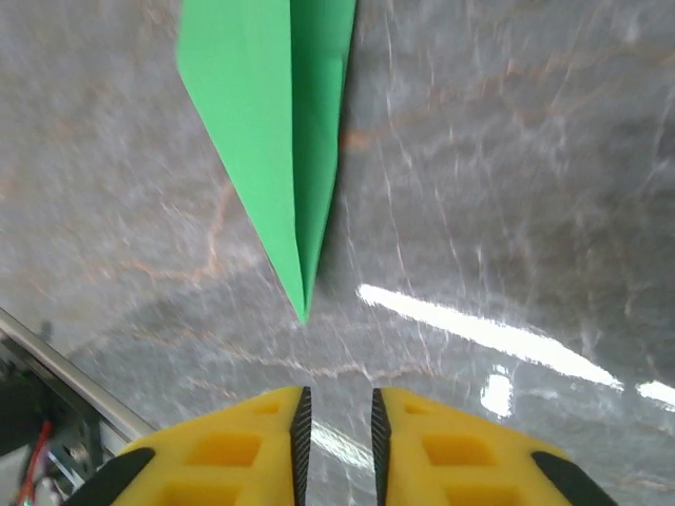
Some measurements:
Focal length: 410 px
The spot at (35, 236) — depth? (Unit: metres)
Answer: The camera is 0.332m from the spot at (35, 236).
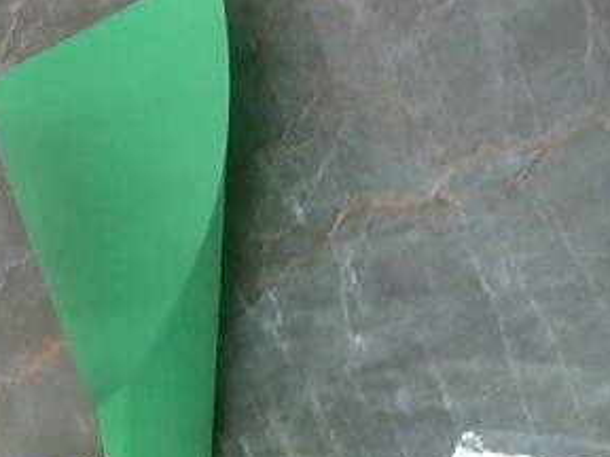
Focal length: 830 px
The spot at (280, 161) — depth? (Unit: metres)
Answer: The camera is 0.188m from the spot at (280, 161).
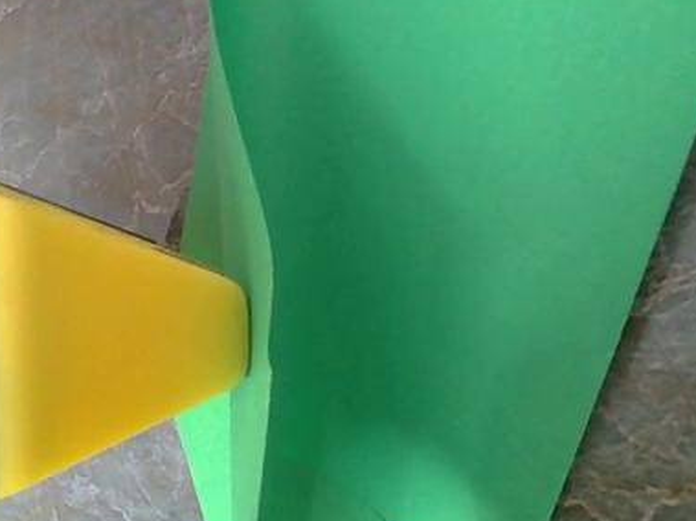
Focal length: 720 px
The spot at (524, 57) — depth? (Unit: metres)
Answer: The camera is 0.093m from the spot at (524, 57).
